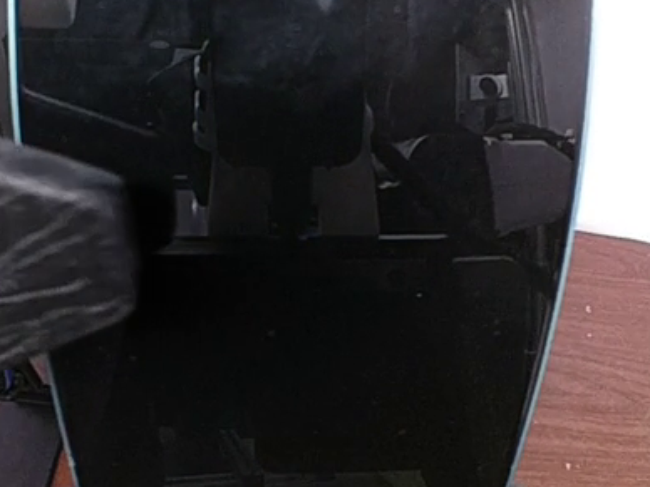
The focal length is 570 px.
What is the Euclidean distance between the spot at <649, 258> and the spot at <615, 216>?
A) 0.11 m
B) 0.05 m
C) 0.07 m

C)

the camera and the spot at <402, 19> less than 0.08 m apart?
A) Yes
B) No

A)

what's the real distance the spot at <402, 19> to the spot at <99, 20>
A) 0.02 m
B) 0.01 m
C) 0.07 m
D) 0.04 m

D)

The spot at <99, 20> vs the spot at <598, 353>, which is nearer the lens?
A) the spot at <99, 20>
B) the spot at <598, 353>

A)

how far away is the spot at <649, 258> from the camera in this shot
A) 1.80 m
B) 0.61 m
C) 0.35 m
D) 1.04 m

B)

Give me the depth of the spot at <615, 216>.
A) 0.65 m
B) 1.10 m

A)

